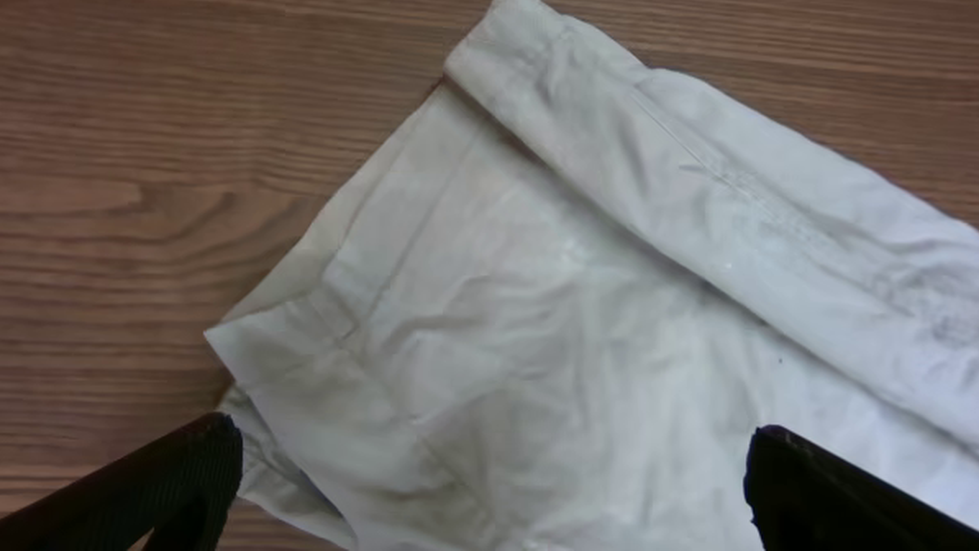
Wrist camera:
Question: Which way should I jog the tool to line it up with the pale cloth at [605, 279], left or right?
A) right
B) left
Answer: A)

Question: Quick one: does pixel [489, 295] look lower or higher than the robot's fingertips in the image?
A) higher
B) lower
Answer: A)

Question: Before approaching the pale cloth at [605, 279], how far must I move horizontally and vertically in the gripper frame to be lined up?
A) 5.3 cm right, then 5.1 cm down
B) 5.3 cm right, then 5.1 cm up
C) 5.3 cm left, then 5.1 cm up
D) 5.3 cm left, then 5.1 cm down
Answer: A)

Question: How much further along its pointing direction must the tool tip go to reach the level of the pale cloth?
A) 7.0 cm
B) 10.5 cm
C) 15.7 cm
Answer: C)

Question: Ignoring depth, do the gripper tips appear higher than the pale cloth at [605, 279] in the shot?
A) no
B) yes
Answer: A)

